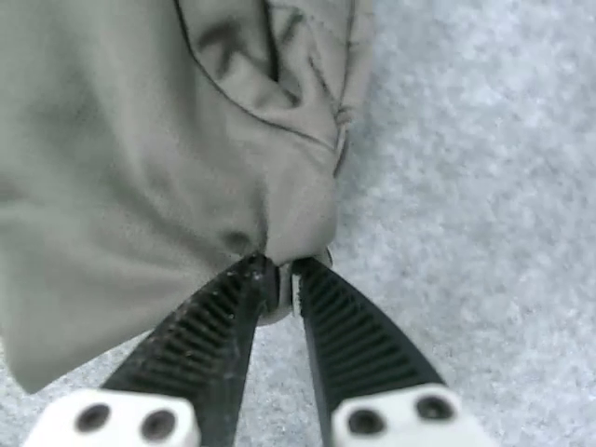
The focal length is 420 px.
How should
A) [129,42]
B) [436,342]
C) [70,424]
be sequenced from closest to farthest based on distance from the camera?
[70,424] < [129,42] < [436,342]

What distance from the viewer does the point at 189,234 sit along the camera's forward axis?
163 millimetres

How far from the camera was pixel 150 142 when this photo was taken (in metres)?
0.146

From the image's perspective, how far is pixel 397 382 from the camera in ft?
0.277

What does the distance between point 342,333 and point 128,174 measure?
0.100 m

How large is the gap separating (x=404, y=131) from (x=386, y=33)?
3.4 centimetres

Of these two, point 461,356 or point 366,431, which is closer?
point 366,431

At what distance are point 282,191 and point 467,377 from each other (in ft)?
0.454

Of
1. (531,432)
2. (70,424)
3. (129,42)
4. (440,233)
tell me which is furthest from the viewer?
(531,432)

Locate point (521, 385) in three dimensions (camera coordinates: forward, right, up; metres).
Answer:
(0.210, 0.113, -0.083)

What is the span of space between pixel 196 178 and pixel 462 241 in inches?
4.31

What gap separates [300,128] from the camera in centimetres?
14.3

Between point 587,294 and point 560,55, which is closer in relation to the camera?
point 560,55

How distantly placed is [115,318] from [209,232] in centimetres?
5.6

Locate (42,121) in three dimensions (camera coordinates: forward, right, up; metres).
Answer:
(0.148, -0.088, 0.034)

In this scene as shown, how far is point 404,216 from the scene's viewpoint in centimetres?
17.0

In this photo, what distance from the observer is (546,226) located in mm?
173

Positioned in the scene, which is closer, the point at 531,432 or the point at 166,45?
the point at 166,45

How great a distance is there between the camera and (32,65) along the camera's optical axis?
141 millimetres

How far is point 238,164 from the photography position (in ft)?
0.501

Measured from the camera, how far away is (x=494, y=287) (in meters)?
0.184

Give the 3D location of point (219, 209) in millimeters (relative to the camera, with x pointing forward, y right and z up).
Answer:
(158, -28, 3)
